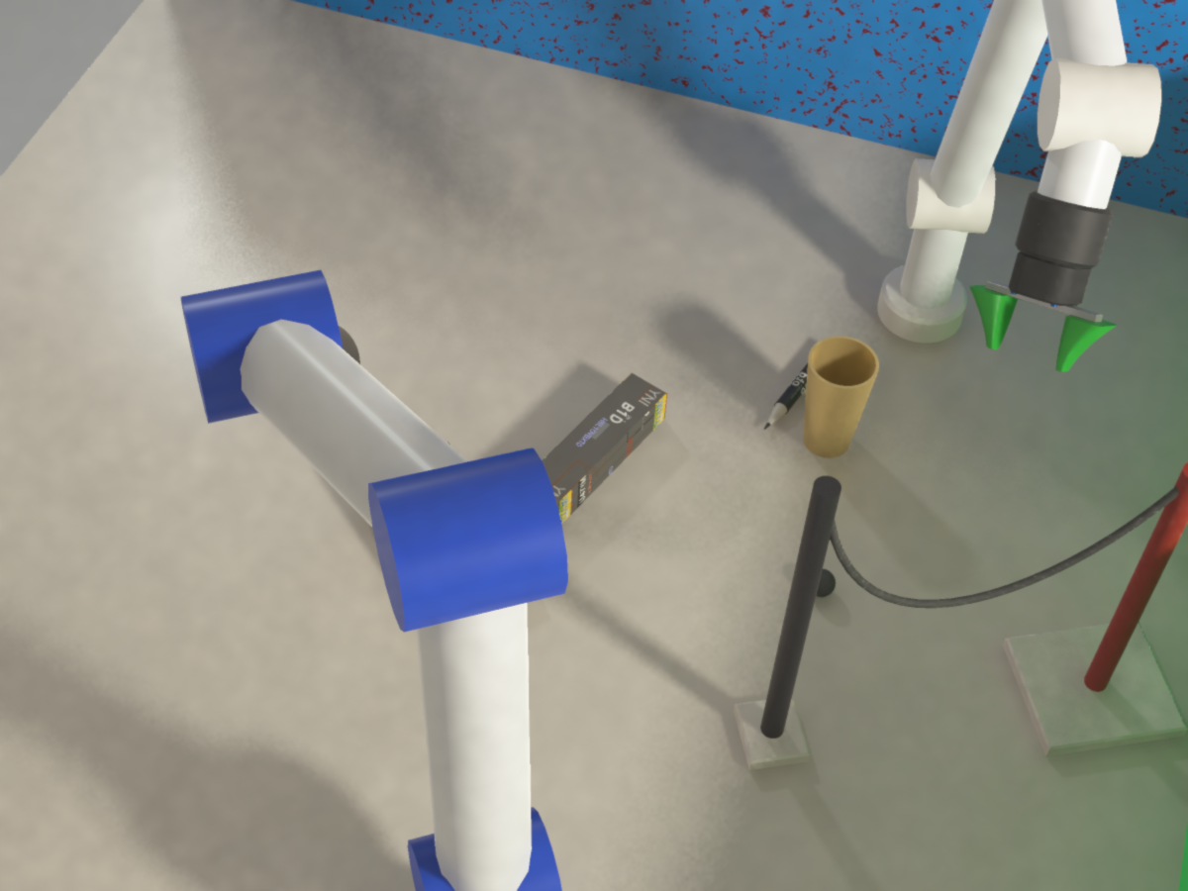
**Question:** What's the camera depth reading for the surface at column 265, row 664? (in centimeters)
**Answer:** The distance between the camera and the surface at column 265, row 664 comes out to 157 cm.

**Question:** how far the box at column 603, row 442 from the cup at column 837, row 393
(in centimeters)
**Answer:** The estimated distance from the cup at column 837, row 393 to the box at column 603, row 442 is 22 cm.

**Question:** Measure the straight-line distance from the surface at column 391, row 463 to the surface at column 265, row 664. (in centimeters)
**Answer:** distance from the surface at column 391, row 463 to the surface at column 265, row 664 is roughly 59 cm

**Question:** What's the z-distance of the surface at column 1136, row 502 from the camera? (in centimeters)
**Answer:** Looking through the camera, the surface at column 1136, row 502 is about 173 cm away.

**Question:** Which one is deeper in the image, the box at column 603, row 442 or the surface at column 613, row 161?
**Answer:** Of the surface at column 613, row 161 and the box at column 603, row 442, the one sitting further away is the surface at column 613, row 161.

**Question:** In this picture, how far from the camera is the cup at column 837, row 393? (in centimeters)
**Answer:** As far as I can tell, the cup at column 837, row 393 is 166 cm from the camera.

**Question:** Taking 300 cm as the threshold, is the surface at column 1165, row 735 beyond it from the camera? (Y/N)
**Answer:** N.

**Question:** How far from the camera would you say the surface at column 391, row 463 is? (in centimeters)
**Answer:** Along the camera's viewing axis, the surface at column 391, row 463 is 104 cm out.

